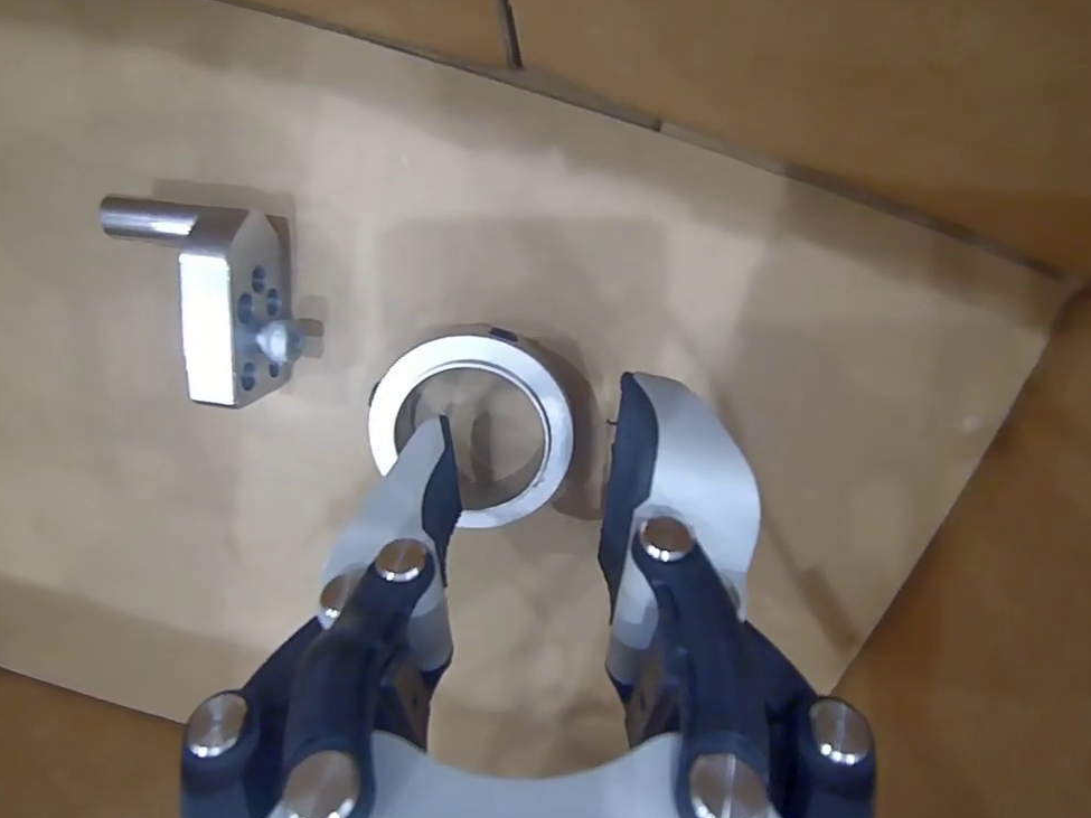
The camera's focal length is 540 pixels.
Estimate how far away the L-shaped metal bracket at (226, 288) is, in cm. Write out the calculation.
Actual size ≈ 4.4 cm
Edge pixels: (182, 203), (277, 387)
Size in pixels = √((277 - 182)² + (387 - 203)²) = 207 px
Depth = focal length × actual size / size in pixels = 540 × 4.4 / 207 = 11.5 cm
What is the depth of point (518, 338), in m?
0.129
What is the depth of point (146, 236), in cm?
11.3
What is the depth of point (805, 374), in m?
0.133
